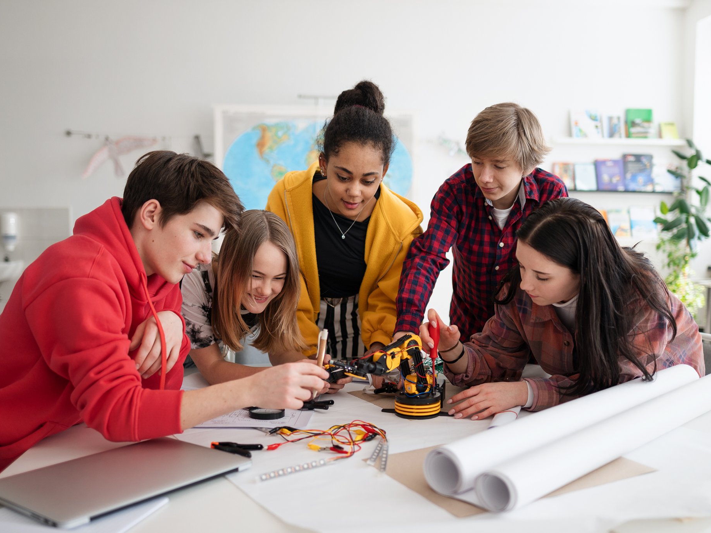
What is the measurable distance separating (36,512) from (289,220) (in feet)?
4.41

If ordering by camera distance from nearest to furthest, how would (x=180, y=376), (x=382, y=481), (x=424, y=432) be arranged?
(x=382, y=481) → (x=424, y=432) → (x=180, y=376)

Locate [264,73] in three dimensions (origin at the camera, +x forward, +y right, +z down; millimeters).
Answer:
(4212, -736, -1557)

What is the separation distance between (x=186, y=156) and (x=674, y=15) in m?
5.00

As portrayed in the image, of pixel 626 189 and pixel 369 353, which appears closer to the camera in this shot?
pixel 369 353

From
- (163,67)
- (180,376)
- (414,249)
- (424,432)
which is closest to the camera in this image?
(424,432)

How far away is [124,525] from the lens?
29.3 inches

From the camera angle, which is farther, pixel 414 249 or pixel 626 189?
pixel 626 189

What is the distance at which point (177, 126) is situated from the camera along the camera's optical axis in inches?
164

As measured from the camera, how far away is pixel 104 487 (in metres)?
0.82

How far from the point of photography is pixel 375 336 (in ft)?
5.90

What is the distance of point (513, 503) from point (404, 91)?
402 centimetres

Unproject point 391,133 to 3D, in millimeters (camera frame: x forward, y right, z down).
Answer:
(1835, 127, -470)

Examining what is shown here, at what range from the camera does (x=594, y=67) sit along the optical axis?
4.48 meters

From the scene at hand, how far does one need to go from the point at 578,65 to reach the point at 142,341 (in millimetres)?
4492

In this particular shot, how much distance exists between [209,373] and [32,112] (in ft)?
11.9

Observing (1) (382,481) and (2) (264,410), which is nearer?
(1) (382,481)

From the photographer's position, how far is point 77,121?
13.5ft

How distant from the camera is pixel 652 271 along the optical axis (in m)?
1.37

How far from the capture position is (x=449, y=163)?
4.38 m

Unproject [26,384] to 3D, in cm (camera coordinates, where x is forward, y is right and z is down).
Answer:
(107, -67, 24)

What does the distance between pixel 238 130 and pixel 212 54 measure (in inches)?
26.5

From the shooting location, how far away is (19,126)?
4.09 m
